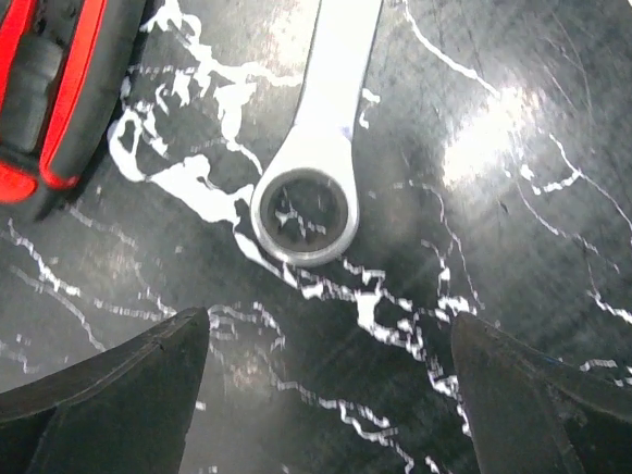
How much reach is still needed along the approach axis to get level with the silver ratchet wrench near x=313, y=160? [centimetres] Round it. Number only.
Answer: 4
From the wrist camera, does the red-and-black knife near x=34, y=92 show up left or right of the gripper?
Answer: left
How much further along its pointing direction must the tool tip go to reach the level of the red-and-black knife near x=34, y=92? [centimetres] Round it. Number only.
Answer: 4
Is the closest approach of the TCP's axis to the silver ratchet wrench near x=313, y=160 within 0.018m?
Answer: No
